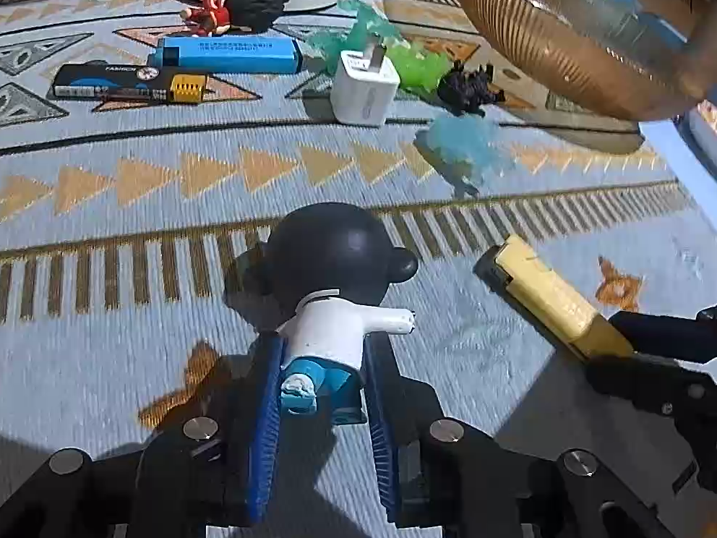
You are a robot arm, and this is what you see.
Pushing the blue lighter at pixel (227, 56) rightward: does that bring it nearer the image centre?

yes

If this image were projected onto a thin screen and watched from behind the screen, would the white charger at pixel (362, 87) appear to the right or left of the black lighter at pixel (129, 83)?

left

If a scanner moves across this frame right to left, which of the blue lighter at pixel (227, 56) or the white charger at pixel (362, 87) gets scanned earlier?

the white charger

Sorting the image centre and the black lighter at pixel (129, 83) by x descending, which comes first, the centre or the object?

the centre

